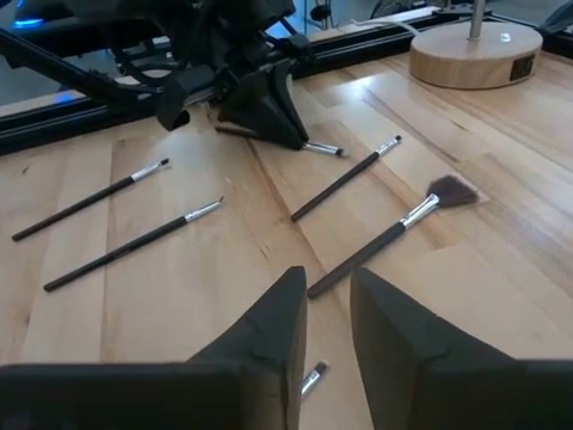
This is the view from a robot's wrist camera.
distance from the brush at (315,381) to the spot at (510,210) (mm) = 178
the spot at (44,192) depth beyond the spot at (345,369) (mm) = 172
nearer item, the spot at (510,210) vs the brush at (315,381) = brush at (315,381)
